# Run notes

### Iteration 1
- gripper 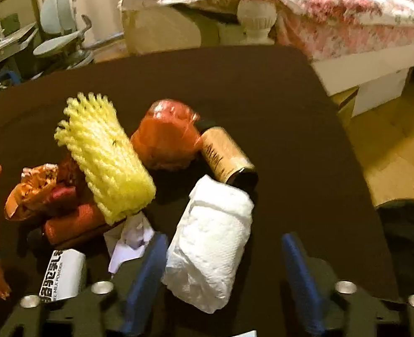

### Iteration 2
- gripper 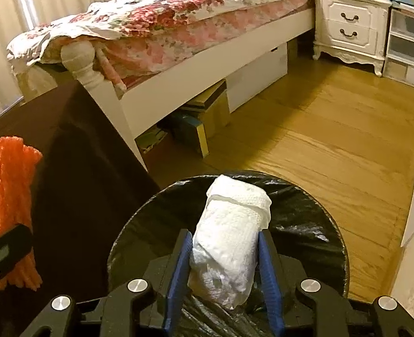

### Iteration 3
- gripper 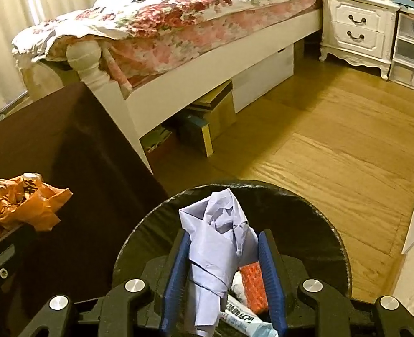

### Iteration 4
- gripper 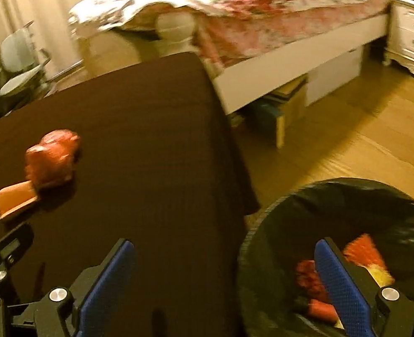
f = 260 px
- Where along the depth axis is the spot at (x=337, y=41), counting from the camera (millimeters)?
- 1005mm.
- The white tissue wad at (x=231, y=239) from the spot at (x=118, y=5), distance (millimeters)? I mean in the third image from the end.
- 1075mm.
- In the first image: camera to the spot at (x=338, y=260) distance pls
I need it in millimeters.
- 127mm.
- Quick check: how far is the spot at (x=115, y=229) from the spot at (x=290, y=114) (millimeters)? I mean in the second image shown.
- 1090mm.
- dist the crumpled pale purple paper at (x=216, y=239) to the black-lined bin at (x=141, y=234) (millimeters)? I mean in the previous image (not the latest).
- 234mm.
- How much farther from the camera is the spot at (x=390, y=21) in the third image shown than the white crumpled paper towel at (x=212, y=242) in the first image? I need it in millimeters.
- 1001mm.
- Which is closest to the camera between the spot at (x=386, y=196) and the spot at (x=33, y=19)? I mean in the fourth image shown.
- The spot at (x=386, y=196).
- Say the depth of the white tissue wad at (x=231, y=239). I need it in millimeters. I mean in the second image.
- 108mm.
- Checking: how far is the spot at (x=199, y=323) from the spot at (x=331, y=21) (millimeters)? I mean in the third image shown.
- 1881mm.
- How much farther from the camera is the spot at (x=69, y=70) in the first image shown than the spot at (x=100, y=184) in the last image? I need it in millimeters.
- 194mm.
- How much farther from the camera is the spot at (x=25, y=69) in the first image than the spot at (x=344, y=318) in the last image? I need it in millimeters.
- 1972mm.
